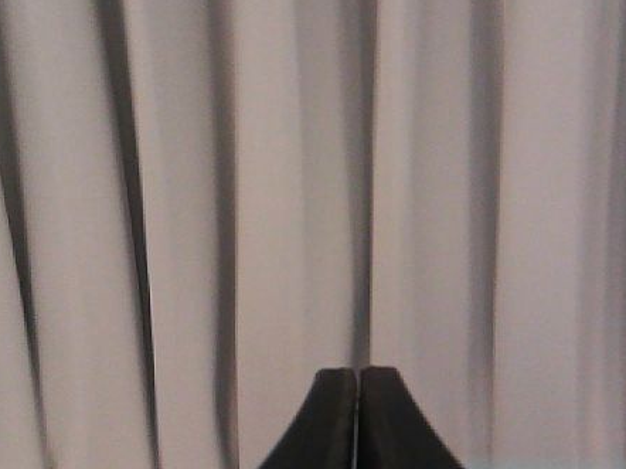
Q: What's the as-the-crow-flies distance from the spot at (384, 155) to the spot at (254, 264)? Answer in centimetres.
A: 15.8 cm.
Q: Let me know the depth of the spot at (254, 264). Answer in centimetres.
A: 65.4 cm.
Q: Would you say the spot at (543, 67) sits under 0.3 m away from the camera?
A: No.
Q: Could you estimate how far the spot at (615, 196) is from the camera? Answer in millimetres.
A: 624 mm.
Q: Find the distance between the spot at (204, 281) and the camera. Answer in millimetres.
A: 669 mm.
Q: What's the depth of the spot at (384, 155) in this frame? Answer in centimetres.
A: 62.1 cm.
